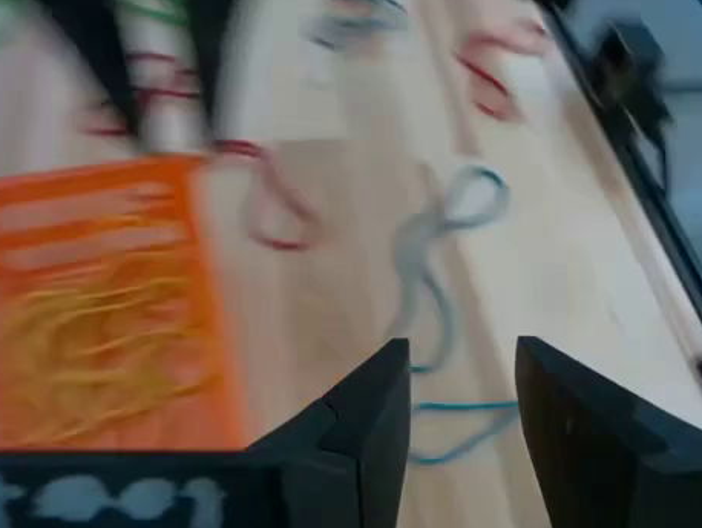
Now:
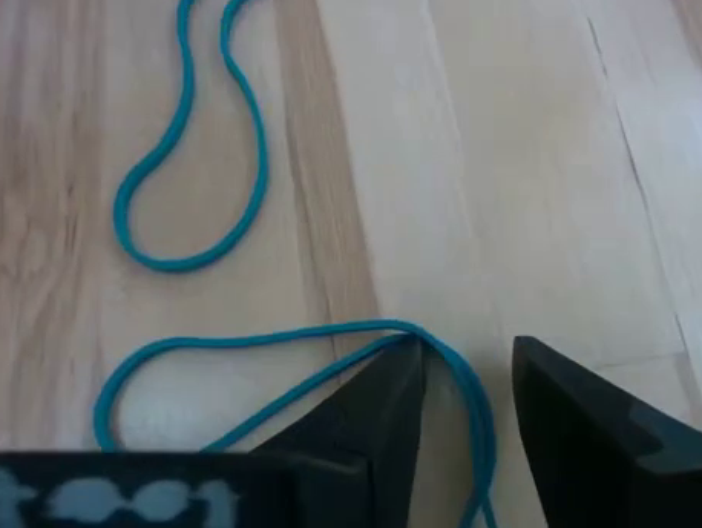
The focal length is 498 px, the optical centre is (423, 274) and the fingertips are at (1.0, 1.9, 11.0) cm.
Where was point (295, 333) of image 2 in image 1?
[474, 406]
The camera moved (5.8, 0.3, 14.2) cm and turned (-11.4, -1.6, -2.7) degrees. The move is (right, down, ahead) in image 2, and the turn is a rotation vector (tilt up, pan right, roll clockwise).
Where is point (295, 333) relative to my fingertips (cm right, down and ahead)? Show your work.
In image 1: (474, 406)
Lens distortion: small
Corrected for the turn = (474, 406) rotated by (11.4, 1.6, 2.7) degrees = (482, 307)
Shift in x = 482 - 295 = 187 px
Pixels from centre = 482 - 423 = 59 px
Depth = (focal length · move right - pixels from centre · move ahead) / shift = (498 · 5.8 - 59 · 14.2) / 187 = (2888.4 - 837.8) / 187 = 2050.6 / 187 = 11.0 cm
Right of the camera = (x - centre x) · depth / focal length = (295 - 423) · 11.0 / 498 = -2.8 cm
Down from the camera = (y - centre y) · depth / focal length = (333 - 274) · 11.0 / 498 = 1.3 cm
Offset = (right, down, depth) - fingertips = (-2.8, 1.3, 11.0) - (1.0, 1.9, 11.0) = (-3.8, -0.6, 0.0) cm
Would the fingertips close on that exact spot? maybe
